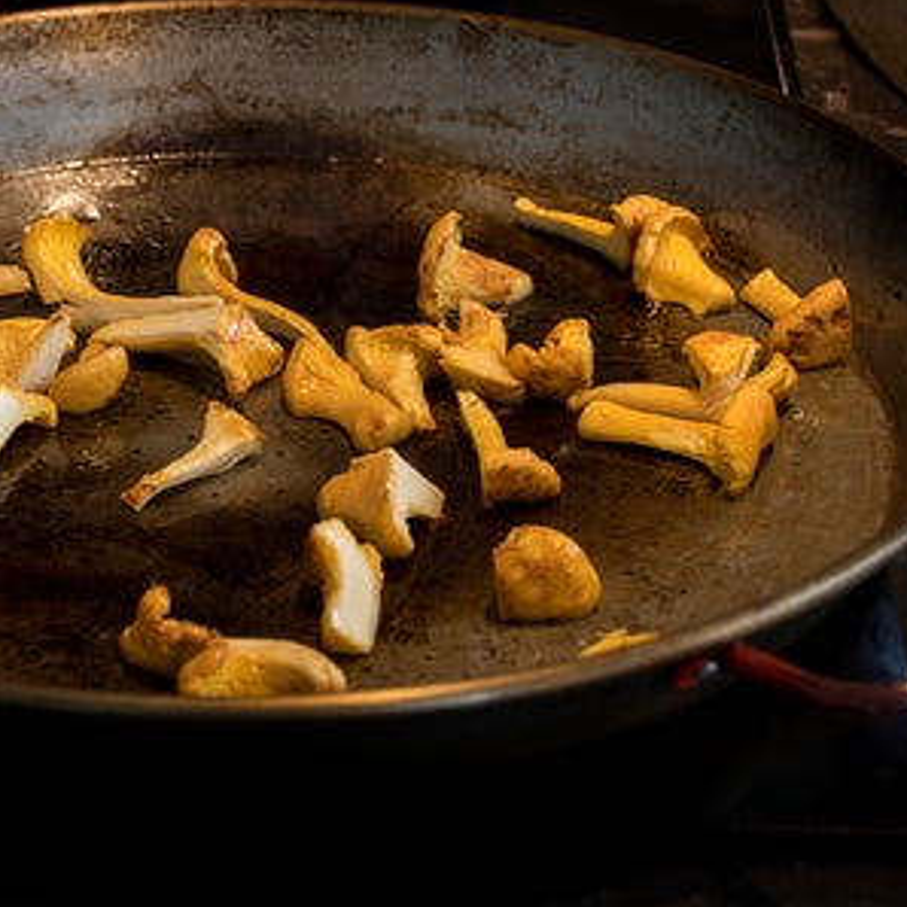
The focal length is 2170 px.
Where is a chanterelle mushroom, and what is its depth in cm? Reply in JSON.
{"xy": [710, 378], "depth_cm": 61.1}
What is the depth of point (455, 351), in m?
0.62
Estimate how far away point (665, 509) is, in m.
0.59
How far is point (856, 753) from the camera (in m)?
0.55
